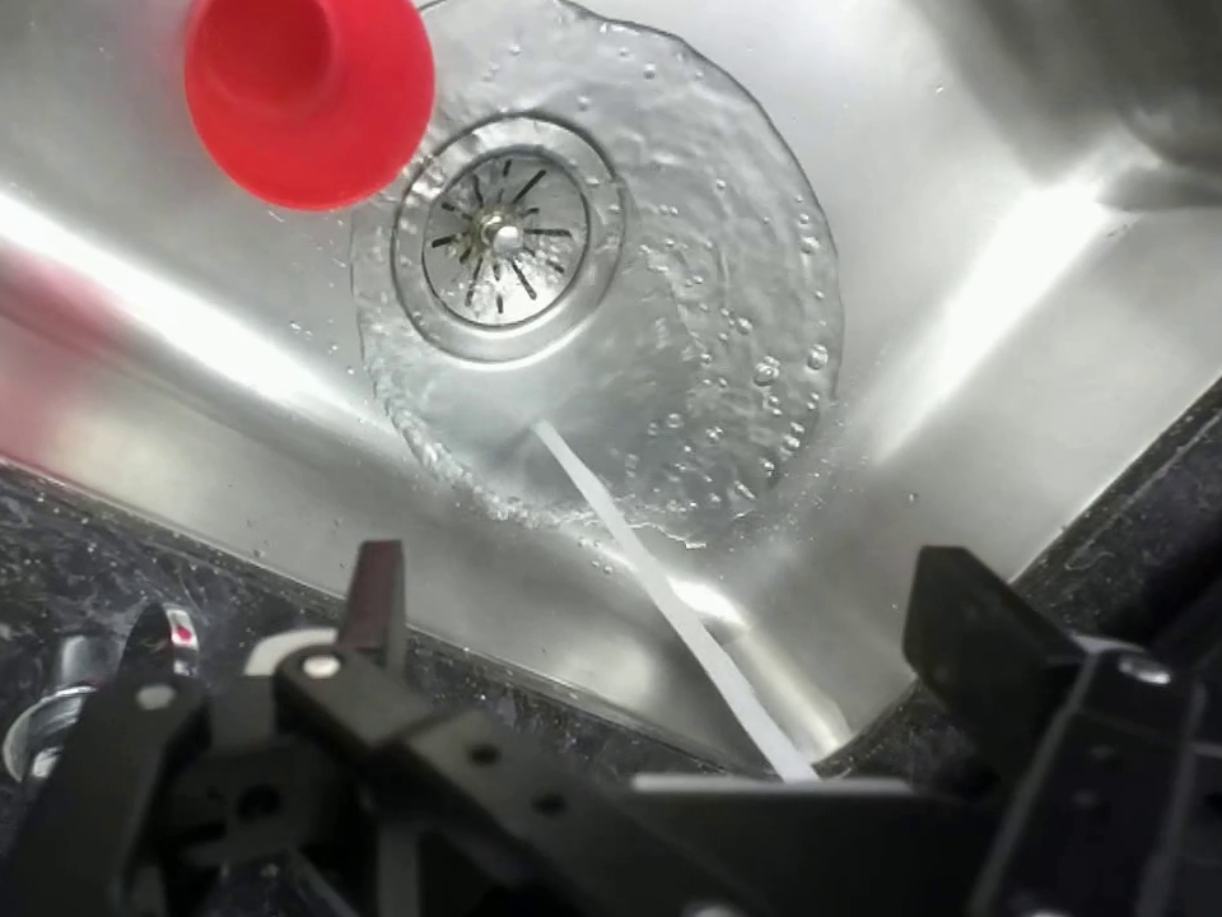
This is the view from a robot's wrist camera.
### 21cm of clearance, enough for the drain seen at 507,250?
yes

